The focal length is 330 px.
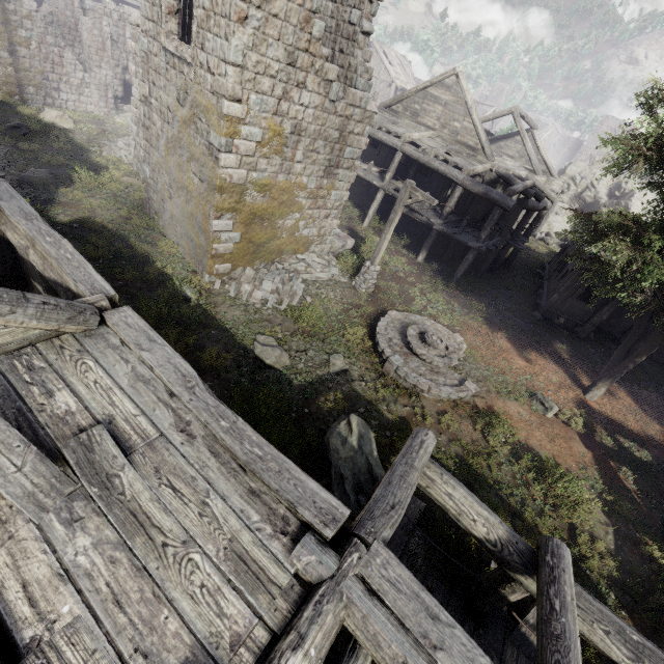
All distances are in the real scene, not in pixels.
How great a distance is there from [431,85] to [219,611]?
24064 mm

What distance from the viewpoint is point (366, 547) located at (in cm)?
350

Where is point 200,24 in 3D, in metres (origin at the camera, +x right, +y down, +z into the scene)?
(-3.47, -8.14, 8.78)

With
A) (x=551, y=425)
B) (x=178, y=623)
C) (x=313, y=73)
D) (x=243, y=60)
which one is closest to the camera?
(x=178, y=623)

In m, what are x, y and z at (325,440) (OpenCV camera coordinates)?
(-0.16, 2.55, 7.82)

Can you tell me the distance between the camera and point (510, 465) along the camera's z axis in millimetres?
9469

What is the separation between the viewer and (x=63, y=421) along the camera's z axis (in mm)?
3641

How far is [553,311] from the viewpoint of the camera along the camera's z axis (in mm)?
17703

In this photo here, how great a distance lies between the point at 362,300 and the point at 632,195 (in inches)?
1257

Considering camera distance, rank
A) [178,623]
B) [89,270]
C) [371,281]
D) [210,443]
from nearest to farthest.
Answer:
1. [178,623]
2. [210,443]
3. [89,270]
4. [371,281]

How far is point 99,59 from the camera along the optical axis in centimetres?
2194

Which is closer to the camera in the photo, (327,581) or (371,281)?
(327,581)

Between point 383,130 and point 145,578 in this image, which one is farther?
point 383,130

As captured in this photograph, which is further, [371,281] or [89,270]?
[371,281]

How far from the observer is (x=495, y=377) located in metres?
12.6

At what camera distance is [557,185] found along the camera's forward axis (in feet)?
86.3

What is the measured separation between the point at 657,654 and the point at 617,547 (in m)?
5.35

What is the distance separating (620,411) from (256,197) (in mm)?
16151

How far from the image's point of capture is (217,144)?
31.3ft

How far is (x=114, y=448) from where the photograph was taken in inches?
137

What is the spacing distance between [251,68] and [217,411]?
359 inches

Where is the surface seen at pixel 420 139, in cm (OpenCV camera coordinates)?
(498, -1081, 1864)

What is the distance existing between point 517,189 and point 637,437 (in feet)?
37.8
